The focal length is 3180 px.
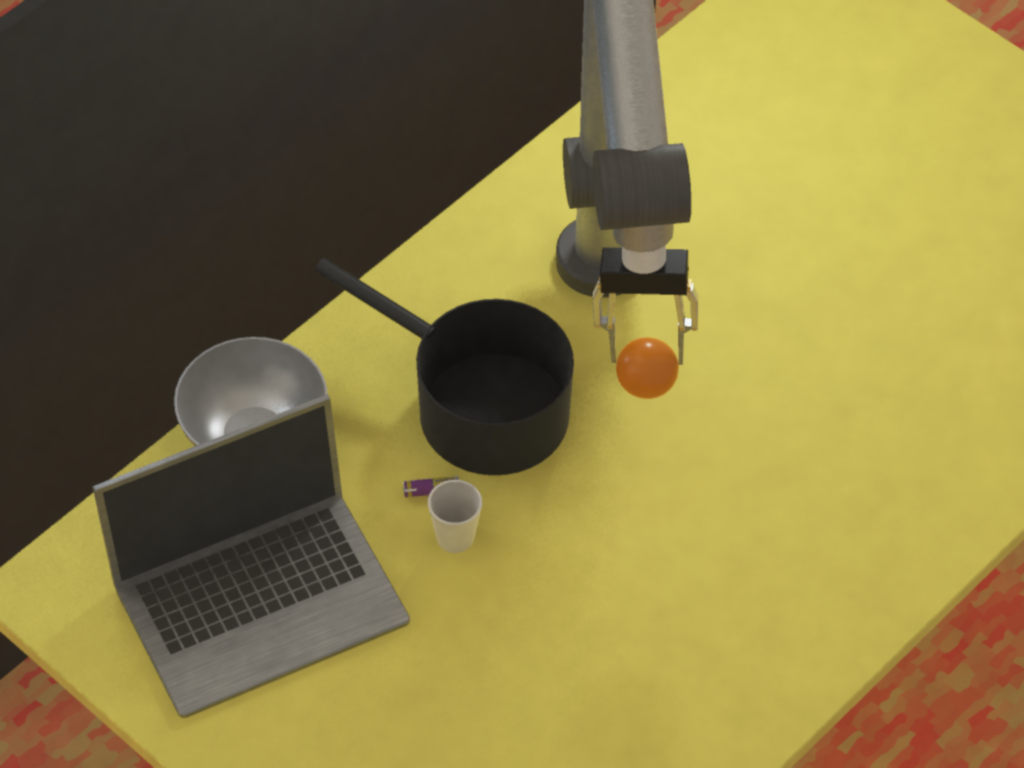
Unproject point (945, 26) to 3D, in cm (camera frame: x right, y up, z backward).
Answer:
(61.7, 50.9, -452.2)

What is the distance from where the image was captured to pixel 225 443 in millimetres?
3847

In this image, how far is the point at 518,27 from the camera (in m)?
4.808

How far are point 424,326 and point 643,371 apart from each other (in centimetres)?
36.3

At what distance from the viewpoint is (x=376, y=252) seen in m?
4.881

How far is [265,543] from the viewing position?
3977mm

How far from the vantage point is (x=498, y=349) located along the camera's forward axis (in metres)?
4.157

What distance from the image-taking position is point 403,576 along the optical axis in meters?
3.963

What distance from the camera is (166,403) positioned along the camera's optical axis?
183.45 inches

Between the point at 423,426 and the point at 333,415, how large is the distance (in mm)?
122

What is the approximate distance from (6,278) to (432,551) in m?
0.680

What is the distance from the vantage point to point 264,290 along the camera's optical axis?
4686 mm

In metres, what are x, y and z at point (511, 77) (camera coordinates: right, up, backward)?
(-0.001, 0.471, -4.884)

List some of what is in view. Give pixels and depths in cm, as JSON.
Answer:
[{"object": "battery", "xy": [423, 486], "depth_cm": 402.0}, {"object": "cup", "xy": [455, 514], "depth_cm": 399.8}]

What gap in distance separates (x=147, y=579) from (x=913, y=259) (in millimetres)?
1122

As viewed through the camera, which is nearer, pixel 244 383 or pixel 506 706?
pixel 506 706

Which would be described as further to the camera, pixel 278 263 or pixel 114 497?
pixel 278 263
